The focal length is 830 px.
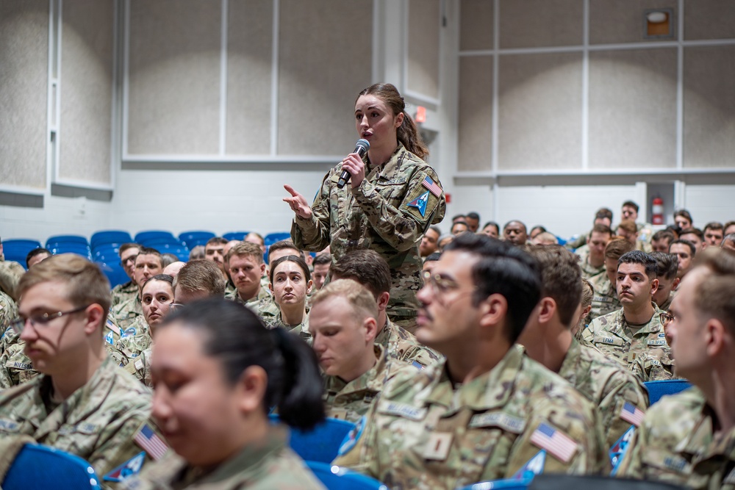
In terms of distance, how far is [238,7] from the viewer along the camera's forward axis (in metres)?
11.2

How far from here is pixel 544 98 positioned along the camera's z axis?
1262 cm

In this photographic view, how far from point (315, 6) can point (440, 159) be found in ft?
9.52

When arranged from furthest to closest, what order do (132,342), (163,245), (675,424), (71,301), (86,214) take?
(86,214) → (163,245) → (132,342) → (71,301) → (675,424)

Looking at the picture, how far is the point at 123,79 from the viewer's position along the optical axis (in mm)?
11359

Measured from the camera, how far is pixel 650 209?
12.4 metres

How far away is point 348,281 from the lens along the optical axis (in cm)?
274

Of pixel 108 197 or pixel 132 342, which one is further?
pixel 108 197

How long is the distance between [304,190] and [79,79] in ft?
10.6

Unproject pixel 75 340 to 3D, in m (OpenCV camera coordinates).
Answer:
(-0.75, 0.25, 2.13)

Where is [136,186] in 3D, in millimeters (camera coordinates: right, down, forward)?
(-3204, -805, 11477)

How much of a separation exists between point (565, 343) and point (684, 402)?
724mm

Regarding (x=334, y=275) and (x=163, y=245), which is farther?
(x=163, y=245)

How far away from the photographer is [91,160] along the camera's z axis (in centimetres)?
1091

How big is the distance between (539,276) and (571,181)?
11.0 meters

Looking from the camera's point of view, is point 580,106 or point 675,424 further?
point 580,106

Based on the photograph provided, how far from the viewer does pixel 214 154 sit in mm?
11312

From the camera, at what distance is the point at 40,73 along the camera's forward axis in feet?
32.2

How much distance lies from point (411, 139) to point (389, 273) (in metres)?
0.65

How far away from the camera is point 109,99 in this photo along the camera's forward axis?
445 inches

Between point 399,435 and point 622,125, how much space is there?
11361 mm

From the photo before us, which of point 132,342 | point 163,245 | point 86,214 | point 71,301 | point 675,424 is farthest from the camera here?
point 86,214

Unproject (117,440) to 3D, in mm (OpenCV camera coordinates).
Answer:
(-615, 480, 2033)
